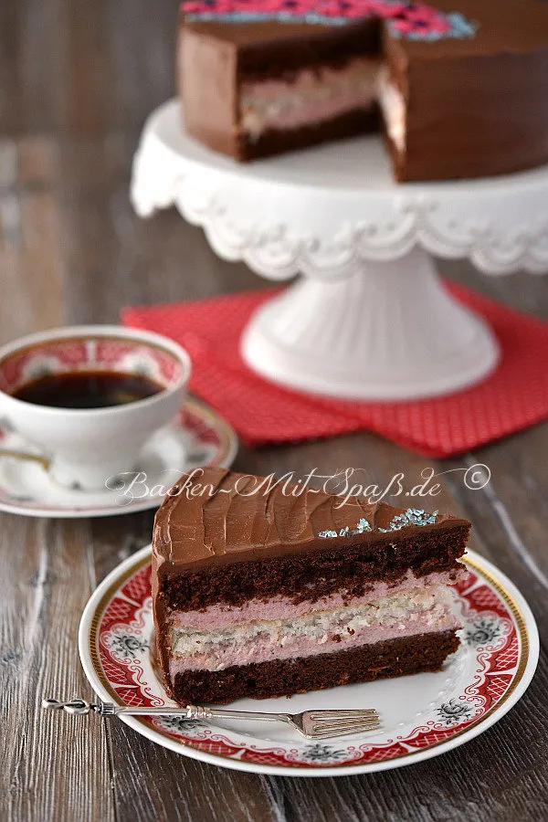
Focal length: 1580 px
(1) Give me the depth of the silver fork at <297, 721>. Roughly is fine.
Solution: 63 cm
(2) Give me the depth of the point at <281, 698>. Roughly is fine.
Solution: 66 cm
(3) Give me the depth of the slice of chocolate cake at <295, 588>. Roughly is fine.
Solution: 66 cm
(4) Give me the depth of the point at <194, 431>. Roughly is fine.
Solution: 86 cm
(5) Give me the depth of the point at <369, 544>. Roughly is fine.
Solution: 66 cm
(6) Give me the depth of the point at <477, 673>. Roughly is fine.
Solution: 66 cm
